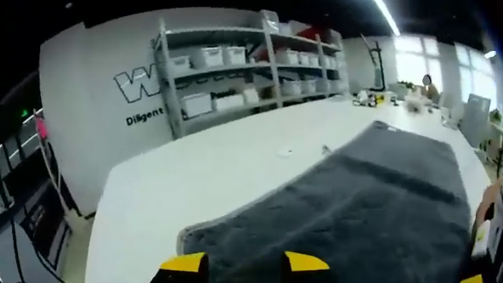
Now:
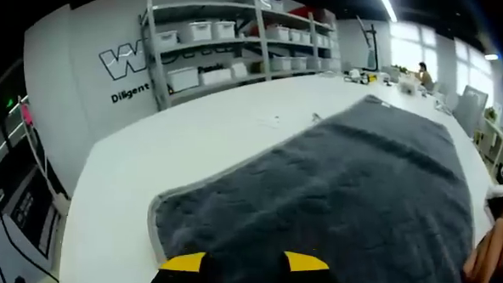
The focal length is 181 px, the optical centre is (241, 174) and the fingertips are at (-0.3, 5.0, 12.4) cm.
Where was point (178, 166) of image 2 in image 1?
[200, 199]
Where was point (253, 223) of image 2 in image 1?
[267, 253]
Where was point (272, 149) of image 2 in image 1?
[286, 186]
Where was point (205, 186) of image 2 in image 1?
[226, 221]
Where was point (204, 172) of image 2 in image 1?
[224, 207]
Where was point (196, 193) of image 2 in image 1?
[218, 227]
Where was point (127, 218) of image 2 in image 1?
[152, 247]
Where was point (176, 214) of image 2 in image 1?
[200, 245]
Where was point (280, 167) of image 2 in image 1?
[293, 203]
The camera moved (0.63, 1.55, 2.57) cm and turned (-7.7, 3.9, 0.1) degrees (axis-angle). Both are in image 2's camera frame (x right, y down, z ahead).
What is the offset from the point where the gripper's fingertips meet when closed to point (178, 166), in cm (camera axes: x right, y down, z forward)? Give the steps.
In image 1: (200, 199)
Lens distortion: small
Corrected for the turn = (200, 199) rotated by (7.7, -3.9, -0.1) degrees = (187, 175)
Disparity in x = 187 - 178 = 9 px, too small to triangulate
Depth ≈ 28.4 cm
Right of the camera ≈ -10.2 cm
Down from the camera ≈ -1.3 cm
From the fingertips = (right, down, depth) - fingertips = (-10.2, -1.3, 28.4) - (-0.3, 5.0, 12.4) = (-9.9, -6.3, 16.0) cm
Would closing now pinch that exact spot? no
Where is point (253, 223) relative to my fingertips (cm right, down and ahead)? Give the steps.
In image 1: (267, 253)
Lens distortion: small
Corrected for the turn = (267, 253) rotated by (7.7, -3.9, -0.1) degrees = (254, 225)
Disparity in y = 225 - 223 = 2 px, too small to triangulate
Depth ≈ 15.0 cm
Right of the camera ≈ 1.1 cm
Down from the camera ≈ 4.2 cm
From the fingertips = (right, down, depth) - fingertips = (1.1, 4.2, 15.0) - (-0.3, 5.0, 12.4) = (1.4, -0.8, 2.6) cm
Would closing now pinch that exact spot? no
